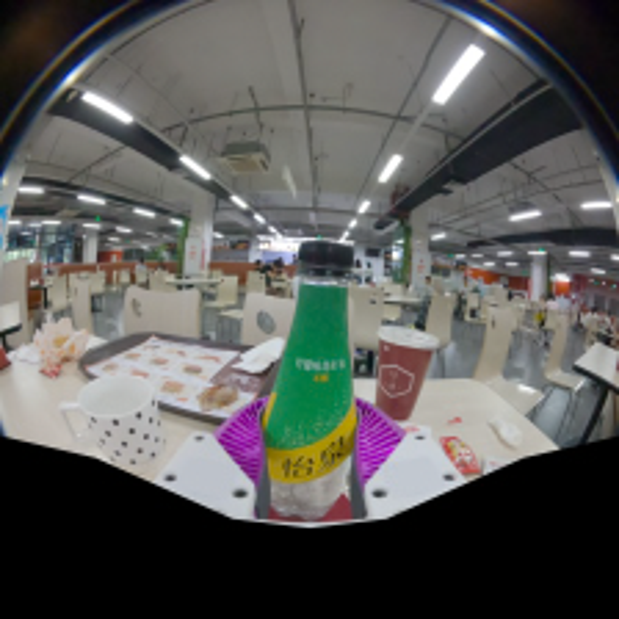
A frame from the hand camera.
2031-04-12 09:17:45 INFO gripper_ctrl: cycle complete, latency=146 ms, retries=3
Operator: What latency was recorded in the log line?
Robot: The recorded latency was 146 ms.
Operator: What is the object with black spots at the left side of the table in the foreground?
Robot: It is a white mug with a handle.
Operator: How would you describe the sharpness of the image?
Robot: Somewhat soft and low in detail
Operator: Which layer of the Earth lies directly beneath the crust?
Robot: The mantle
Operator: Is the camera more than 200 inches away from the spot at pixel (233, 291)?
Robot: Nope.
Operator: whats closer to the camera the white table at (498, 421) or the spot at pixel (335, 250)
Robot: spot at pixel (335, 250)
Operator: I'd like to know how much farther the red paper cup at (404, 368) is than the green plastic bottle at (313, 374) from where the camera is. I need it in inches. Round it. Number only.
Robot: 8
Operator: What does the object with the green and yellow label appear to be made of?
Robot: Clear plastic
